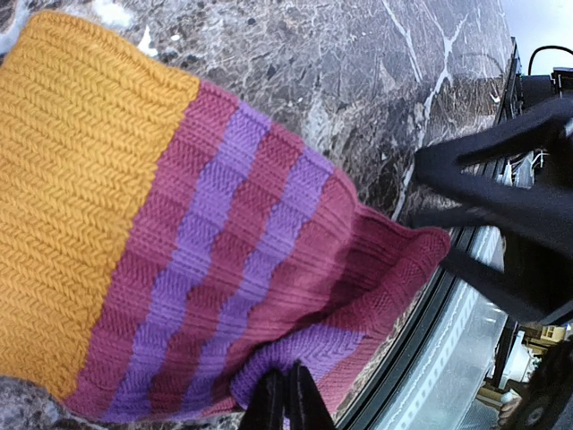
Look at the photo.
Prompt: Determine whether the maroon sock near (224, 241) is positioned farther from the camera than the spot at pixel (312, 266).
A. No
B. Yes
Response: A

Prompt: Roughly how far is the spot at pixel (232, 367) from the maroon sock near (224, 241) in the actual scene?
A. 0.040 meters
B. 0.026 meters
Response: A

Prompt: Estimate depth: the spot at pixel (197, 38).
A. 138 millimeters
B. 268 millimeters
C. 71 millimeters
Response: C

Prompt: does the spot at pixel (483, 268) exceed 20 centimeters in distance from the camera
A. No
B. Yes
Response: A

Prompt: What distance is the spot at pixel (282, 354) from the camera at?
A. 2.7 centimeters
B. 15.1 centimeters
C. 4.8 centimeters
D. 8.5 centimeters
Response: D

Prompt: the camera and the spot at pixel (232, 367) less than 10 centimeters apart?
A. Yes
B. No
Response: A

